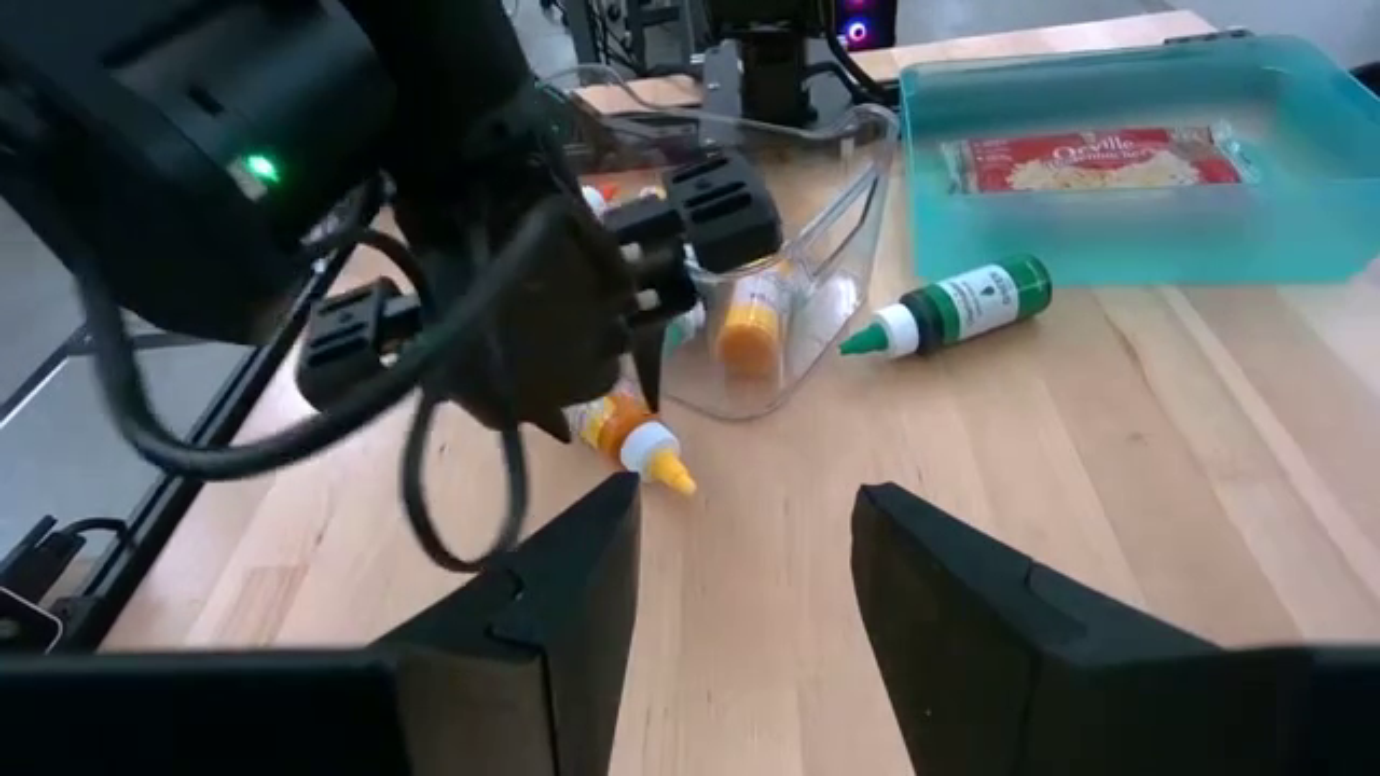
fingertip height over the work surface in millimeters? Approx. 190 millimeters.
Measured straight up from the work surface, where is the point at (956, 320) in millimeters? Approx. 25 millimeters.
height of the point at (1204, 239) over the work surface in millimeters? Approx. 33 millimeters.
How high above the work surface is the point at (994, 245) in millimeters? Approx. 34 millimeters.
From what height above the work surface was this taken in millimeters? Approx. 280 millimeters.
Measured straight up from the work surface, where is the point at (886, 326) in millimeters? Approx. 26 millimeters.
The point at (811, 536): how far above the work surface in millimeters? Approx. 0 millimeters.
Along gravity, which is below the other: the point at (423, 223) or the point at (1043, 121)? The point at (1043, 121).
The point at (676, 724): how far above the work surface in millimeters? Approx. 0 millimeters.
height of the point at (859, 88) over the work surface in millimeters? Approx. 27 millimeters.
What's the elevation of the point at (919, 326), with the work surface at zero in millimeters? Approx. 25 millimeters.
